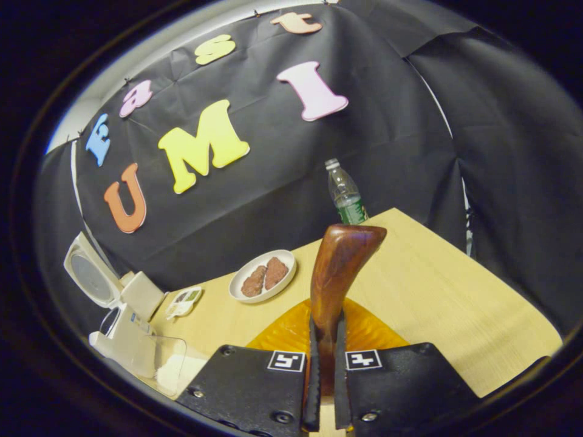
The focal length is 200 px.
what's the real distance pixel <370, 77> to the wooden spoon @ <336, 273>
I need it in cm. Round it.

80

please estimate depth for pixel <254, 116>
I need it in cm. Round it.

60

Depth check: is the wooden spoon @ <336, 273> in front of pixel <452, 181> from the camera's point of view? Yes or no?

yes

Find the distance between pixel <344, 140> and the camera. I need it in cm. Round it.

59

